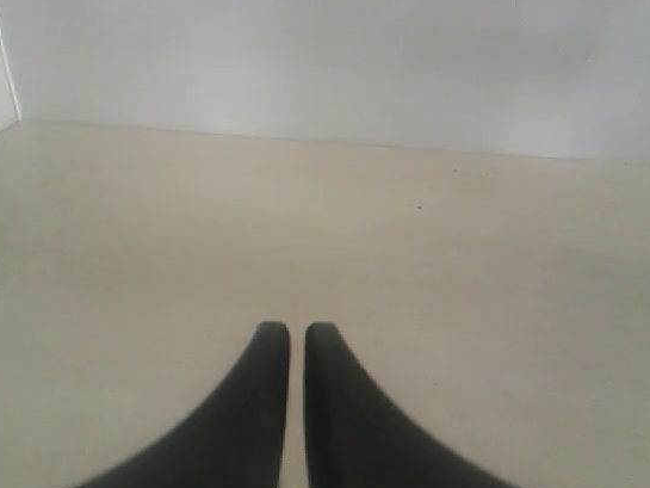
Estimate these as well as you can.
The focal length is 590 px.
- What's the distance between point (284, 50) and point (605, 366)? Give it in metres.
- Roughly 0.451 m.
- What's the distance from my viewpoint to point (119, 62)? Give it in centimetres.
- Roughly 67.9 cm.
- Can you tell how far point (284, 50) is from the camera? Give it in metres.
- Roughly 0.650 m.
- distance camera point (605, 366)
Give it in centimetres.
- Roughly 40.1 cm.
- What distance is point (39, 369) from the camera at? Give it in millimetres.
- Roughly 382 mm.
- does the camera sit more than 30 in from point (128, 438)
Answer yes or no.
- No.
